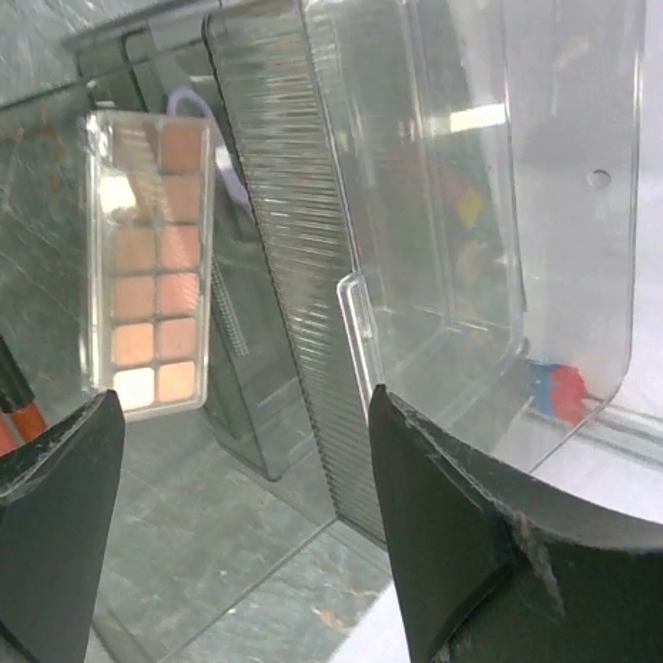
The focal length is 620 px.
> If this photo were printed as a transparency, would the eyeshadow palette appear on the left or right when viewed face-up?
Left.
> Would the left arm have the shorter reach to the black cap at (4, 382), if arms stood at the photo's left and right edges?
Yes.
> If the gripper ignored the item closer to the image's bottom edge, which of the black cap at (4, 382) or the eyeshadow palette would it pick?
The eyeshadow palette.
> Drag the eyeshadow palette horizontally toward the nearest side edge of the frame. Which of its sides is at the back, left or right?
Right.
> Suppose the picture were reflected as in a mirror. Where would the gripper sit relative to the black cap at (4, 382), left or right?
Left.
